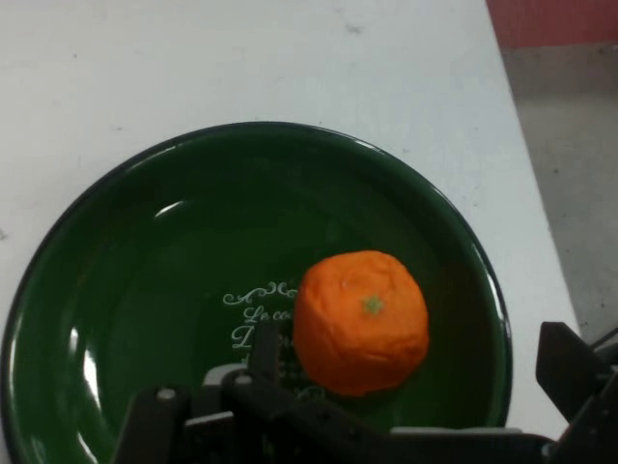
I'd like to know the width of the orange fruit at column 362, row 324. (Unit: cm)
approx. 5.9 cm
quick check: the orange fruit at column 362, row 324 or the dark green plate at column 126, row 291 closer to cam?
the orange fruit
